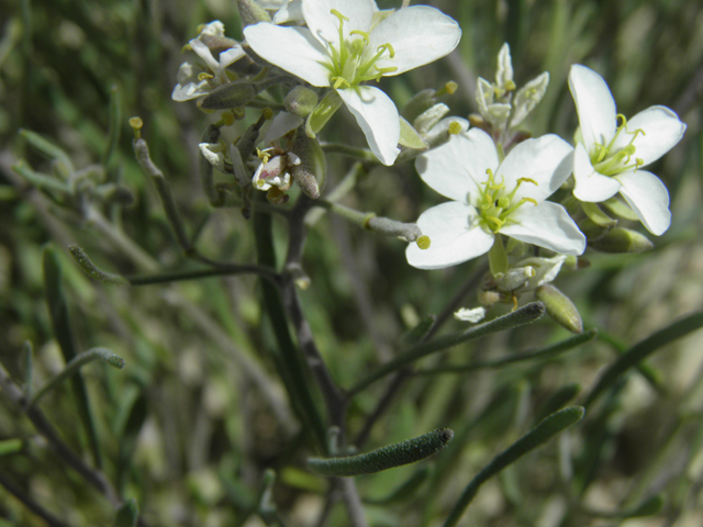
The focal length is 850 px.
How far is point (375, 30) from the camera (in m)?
0.086
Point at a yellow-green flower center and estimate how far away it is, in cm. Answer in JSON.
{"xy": [354, 59], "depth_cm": 8.5}
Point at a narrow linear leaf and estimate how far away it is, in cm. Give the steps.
Pixel: (68, 344)
Endpoints: (44, 247), (99, 467)
Size in the image = √((99 - 44)² + (467 - 247)²) = 227 px
Real size ≈ 2.6 cm
Depth = focal length · real size / size in the image = 850 · 2.6 / 227 = 9.7 cm
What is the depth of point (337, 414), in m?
0.099
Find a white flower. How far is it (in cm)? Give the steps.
Pixel: (494, 199)
Endpoints: (420, 216), (567, 177)
Size in the image = √((567 - 420)² + (216 - 177)²) = 152 px
Real size ≈ 1.6 cm
Depth = focal length · real size / size in the image = 850 · 1.6 / 152 = 8.9 cm
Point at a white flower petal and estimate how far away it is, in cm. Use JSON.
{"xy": [413, 37], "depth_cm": 8.5}
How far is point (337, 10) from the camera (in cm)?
8.4
